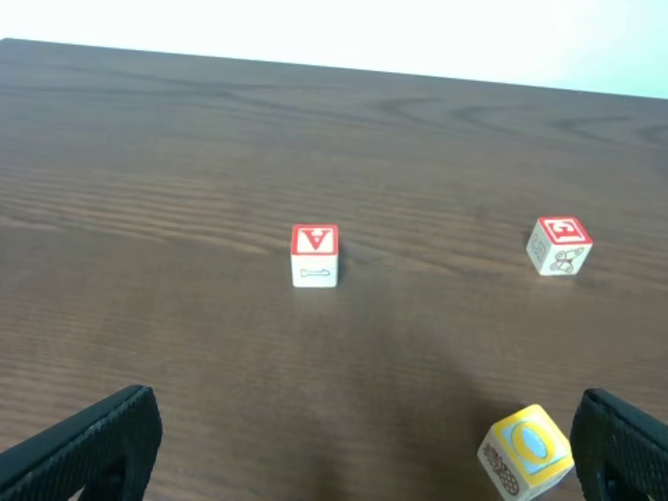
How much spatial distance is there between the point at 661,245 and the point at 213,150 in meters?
0.395

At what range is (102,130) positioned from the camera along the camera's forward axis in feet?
1.501

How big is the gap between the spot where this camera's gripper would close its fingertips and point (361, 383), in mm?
167

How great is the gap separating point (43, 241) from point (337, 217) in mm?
215

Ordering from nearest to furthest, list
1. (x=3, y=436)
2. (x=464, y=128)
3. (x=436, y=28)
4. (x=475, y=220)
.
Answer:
1. (x=3, y=436)
2. (x=475, y=220)
3. (x=464, y=128)
4. (x=436, y=28)

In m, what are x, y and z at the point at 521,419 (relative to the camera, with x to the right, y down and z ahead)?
(0.089, 0.080, 0.208)

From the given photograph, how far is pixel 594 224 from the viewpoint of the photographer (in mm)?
361

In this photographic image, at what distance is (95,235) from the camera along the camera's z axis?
13.51 inches

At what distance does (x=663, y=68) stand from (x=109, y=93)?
0.662 m

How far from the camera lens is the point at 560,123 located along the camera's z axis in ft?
1.607

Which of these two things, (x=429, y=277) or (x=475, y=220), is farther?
(x=475, y=220)

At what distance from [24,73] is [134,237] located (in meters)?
0.359

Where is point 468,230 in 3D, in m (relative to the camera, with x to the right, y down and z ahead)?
(0.107, -0.016, 0.354)

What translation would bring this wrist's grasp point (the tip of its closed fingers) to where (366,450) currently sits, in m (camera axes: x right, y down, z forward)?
(0.012, 0.068, 0.133)

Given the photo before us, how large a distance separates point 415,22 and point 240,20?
0.221 meters

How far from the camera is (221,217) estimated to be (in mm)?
361

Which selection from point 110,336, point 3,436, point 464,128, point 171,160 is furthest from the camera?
point 464,128

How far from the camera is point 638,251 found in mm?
339

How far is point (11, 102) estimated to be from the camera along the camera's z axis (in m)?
0.494

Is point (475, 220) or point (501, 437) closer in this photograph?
point (501, 437)

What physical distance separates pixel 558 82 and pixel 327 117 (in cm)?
31.8

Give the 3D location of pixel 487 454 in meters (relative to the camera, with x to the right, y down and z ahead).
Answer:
(0.075, 0.100, 0.215)

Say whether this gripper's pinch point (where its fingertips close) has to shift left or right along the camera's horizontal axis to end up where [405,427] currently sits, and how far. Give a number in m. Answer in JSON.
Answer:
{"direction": "right", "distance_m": 0.033}

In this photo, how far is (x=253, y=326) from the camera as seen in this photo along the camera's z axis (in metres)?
0.284

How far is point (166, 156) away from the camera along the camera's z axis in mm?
424

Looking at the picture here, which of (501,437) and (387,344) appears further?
(387,344)

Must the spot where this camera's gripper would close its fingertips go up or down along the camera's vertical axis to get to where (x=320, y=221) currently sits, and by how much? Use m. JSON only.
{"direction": "up", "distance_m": 0.056}
